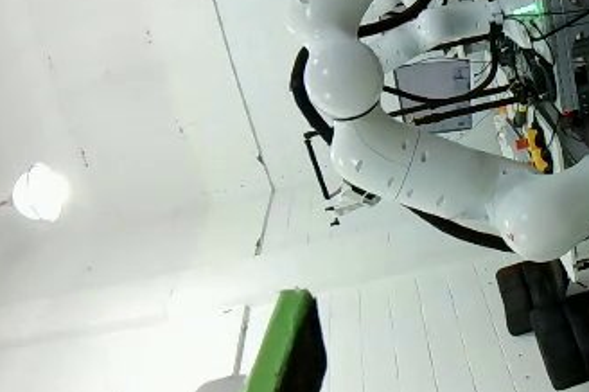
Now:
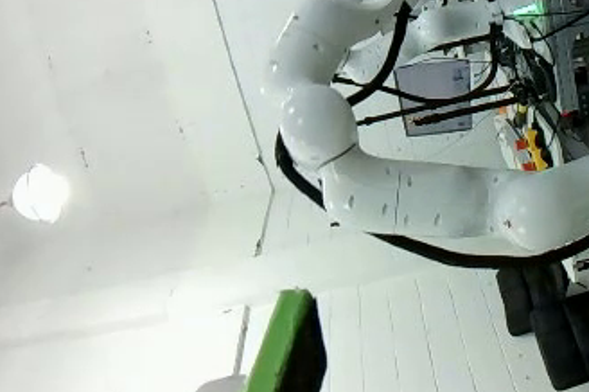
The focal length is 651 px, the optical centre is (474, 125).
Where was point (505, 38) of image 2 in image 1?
[505, 38]
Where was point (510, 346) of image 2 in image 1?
[510, 345]
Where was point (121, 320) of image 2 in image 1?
[121, 320]
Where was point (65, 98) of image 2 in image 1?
[65, 97]
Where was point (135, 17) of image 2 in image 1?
[135, 16]
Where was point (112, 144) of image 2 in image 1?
[112, 144]
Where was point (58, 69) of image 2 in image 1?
[58, 68]
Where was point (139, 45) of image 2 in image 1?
[139, 45]
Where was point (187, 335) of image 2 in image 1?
[187, 334]
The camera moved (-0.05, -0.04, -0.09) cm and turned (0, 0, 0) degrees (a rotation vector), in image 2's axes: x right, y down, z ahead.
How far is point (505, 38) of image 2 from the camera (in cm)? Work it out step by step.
Same point in image 1: (505, 38)
Lens distortion: small
Corrected for the turn = (505, 38) rotated by (0, 0, 0) degrees = (505, 38)
Parallax in x = 505 − 505 = 0 px, too small to triangulate
Depth ≈ 218.3 cm
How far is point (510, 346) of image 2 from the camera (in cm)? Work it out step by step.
Same point in image 1: (510, 345)
Lens distortion: too large to triangulate
Depth ≈ 326.7 cm
